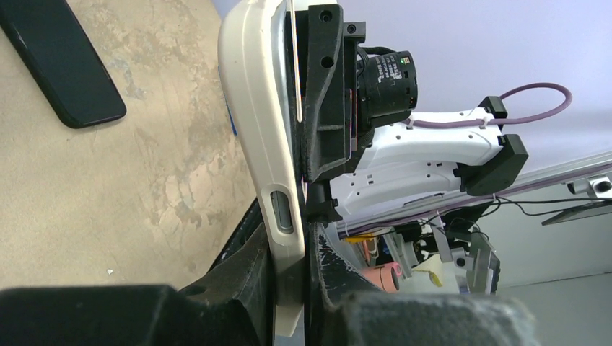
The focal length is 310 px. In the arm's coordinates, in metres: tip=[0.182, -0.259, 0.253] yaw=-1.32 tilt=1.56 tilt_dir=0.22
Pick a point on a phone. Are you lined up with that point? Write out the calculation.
Phone: at (39, 23)
Spot straight below the gripper: (26, 311)
Offset right in the picture ≈ -0.128 m, after correcting for the viewing angle (in raw pixels, the point is right of the landing spot)
Offset up in the picture ≈ 0.239 m
Picture right, in the arm's axes = (cos(yaw), sin(yaw)) = (cos(-1.32), sin(-1.32)) = (0.248, -0.969)
Picture up, in the arm's axes = (-sin(yaw), cos(yaw)) = (0.969, 0.248)
Move = offset right × picture right + offset up × picture up = -0.128 × (0.248, -0.969) + 0.239 × (0.969, 0.248) = (0.200, 0.183) m
New position = tip + move = (0.182, -0.259) + (0.200, 0.183) = (0.382, -0.076) m
Length of the move = √(0.200² + 0.183²) = 0.271 m
Lined up (within 0.02 m)? 0.271 ≥ 0.02, so no
